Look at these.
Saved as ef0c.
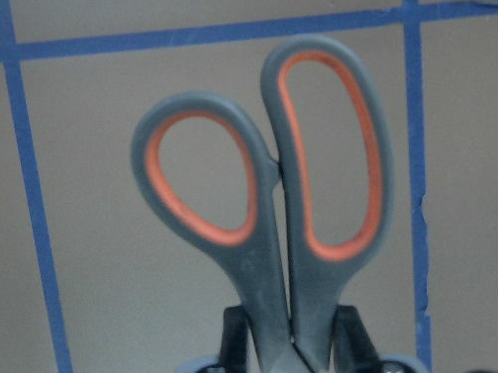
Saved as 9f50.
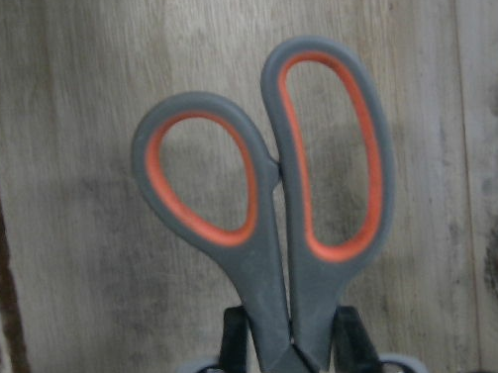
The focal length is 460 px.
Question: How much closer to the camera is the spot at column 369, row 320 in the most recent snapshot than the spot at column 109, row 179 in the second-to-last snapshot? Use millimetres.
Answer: 66 millimeters

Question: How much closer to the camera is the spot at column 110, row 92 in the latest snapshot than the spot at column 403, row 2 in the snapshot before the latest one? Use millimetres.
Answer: 63 millimeters

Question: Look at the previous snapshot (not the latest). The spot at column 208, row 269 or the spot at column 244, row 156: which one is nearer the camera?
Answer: the spot at column 244, row 156

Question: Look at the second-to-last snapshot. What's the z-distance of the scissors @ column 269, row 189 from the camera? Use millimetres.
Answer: 140 millimeters

